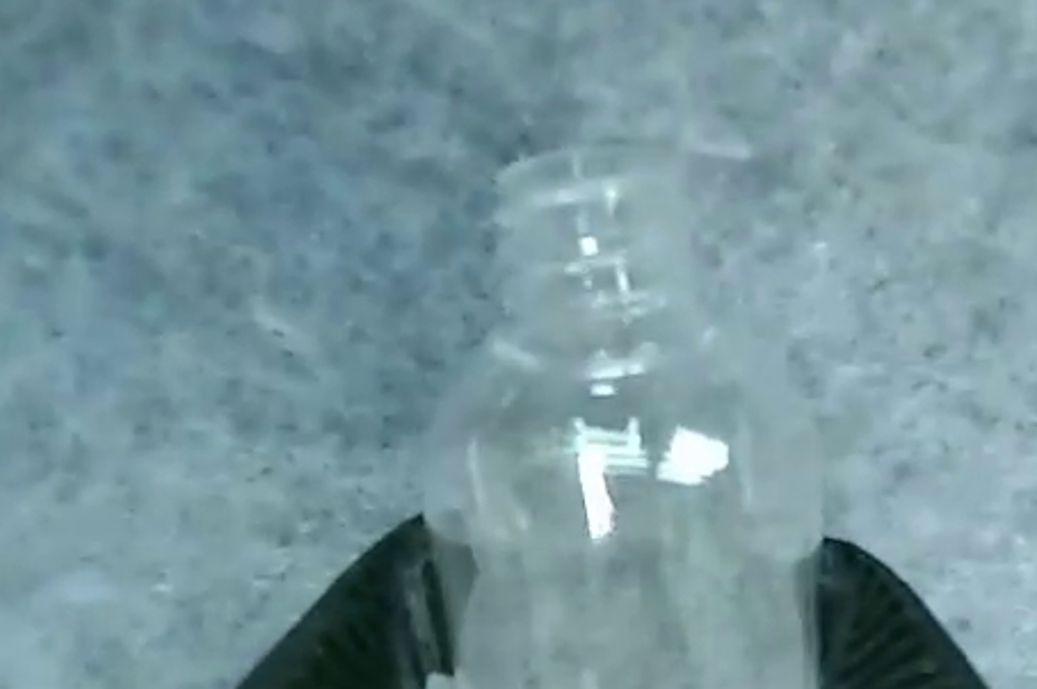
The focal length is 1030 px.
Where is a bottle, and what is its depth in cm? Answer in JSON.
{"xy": [624, 487], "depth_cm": 12.3}
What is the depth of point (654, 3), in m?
0.119
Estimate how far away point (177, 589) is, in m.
0.134
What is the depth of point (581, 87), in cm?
12.1
